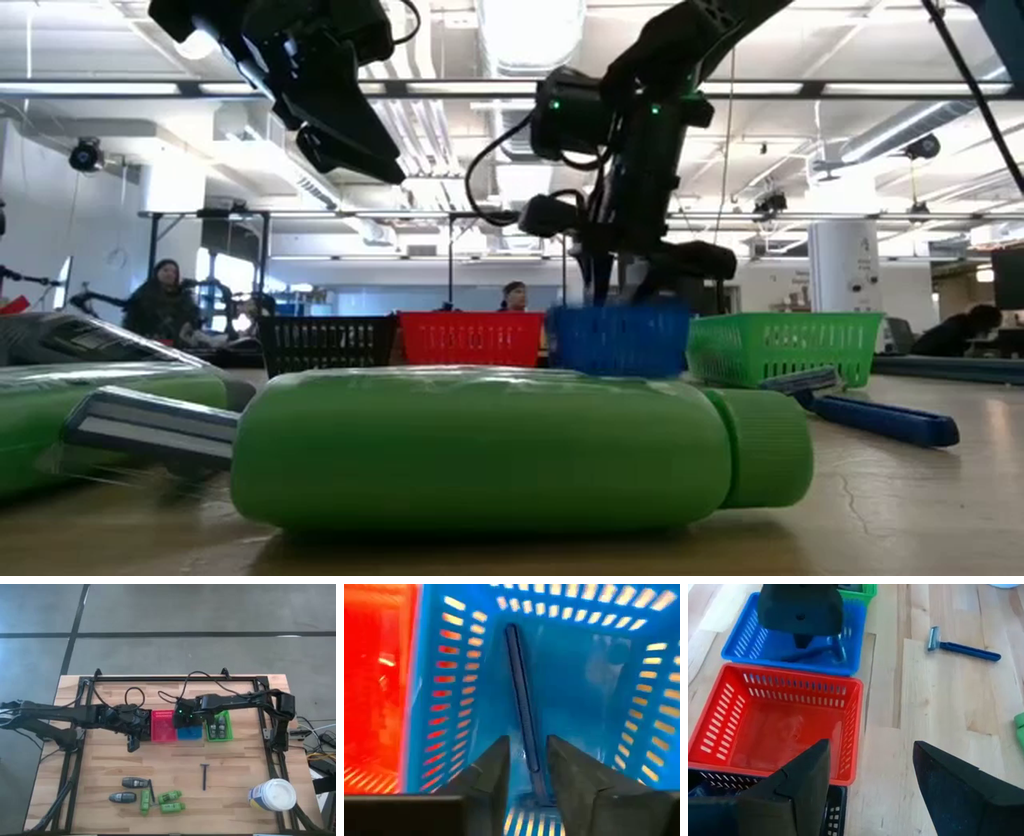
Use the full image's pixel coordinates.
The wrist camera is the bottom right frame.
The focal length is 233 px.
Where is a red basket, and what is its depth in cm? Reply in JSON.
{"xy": [774, 731], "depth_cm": 27.7}
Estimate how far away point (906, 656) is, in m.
0.351
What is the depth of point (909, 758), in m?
0.279
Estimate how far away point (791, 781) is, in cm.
6.6
